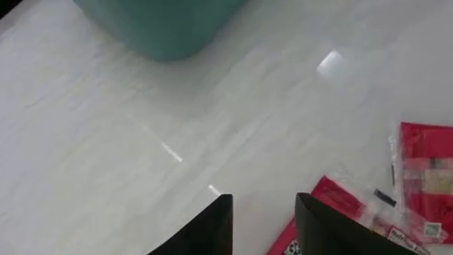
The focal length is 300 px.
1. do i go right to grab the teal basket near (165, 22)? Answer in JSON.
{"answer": false}
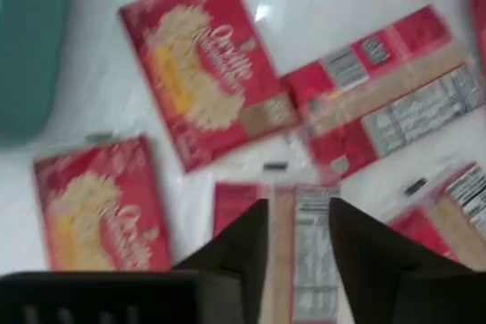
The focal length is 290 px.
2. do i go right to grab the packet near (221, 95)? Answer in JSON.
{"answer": false}
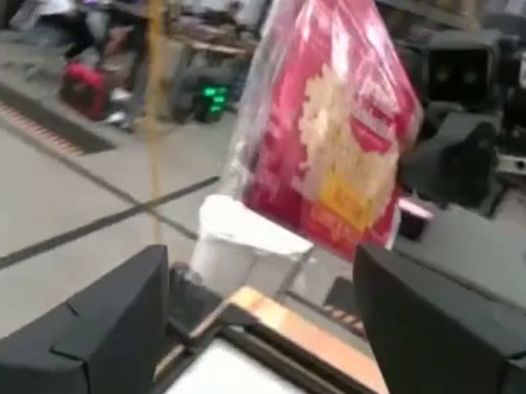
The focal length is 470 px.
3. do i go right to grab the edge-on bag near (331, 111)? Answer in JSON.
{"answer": true}
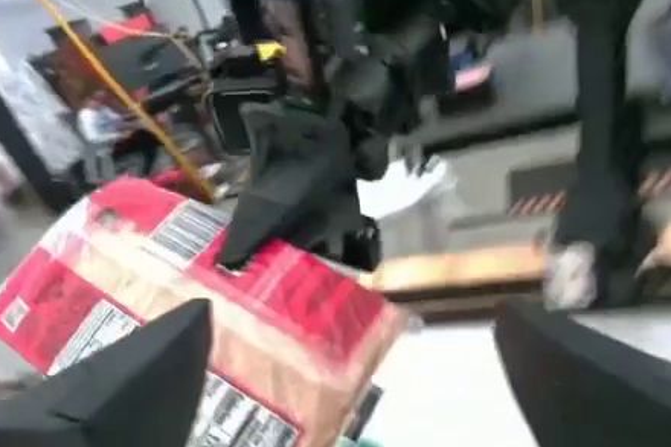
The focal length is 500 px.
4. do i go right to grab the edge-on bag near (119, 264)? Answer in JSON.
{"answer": false}
